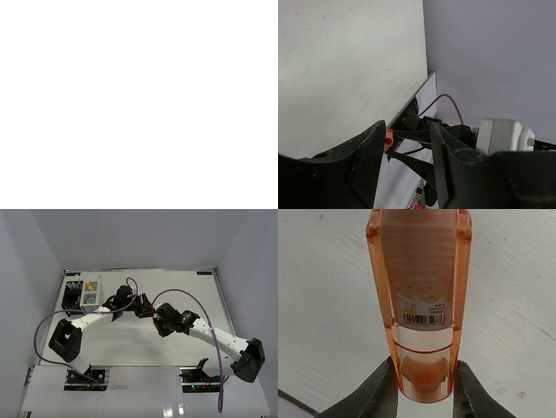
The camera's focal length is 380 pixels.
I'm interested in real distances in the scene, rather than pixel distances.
the point at x=445, y=334 / the point at x=335, y=250 distance:
0.16 meters
the orange marker located at x=418, y=298 / the point at x=294, y=363 distance:
0.21 meters
the point at x=406, y=328 / the point at x=356, y=398 distance:
0.03 meters
the point at x=381, y=391 / the point at x=355, y=296 distance:
0.17 meters
